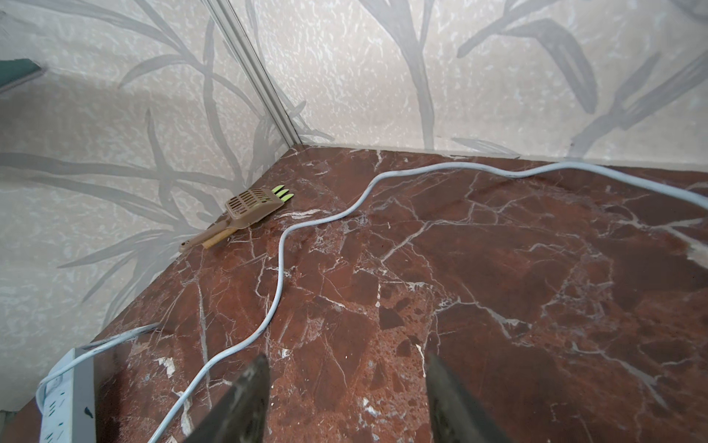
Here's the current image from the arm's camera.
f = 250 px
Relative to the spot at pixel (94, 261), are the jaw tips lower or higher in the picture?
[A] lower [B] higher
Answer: A
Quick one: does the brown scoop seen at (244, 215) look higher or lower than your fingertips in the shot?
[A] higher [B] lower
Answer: A
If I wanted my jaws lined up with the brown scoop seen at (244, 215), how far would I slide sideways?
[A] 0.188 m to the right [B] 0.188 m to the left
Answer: B
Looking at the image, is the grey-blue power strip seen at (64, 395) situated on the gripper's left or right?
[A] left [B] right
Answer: A
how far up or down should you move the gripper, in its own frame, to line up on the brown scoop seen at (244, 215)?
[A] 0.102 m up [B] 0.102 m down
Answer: B
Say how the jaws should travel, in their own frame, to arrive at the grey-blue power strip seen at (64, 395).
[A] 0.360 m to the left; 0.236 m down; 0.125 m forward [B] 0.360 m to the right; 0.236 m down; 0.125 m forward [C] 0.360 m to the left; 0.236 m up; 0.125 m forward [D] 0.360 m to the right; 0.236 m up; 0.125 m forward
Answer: A
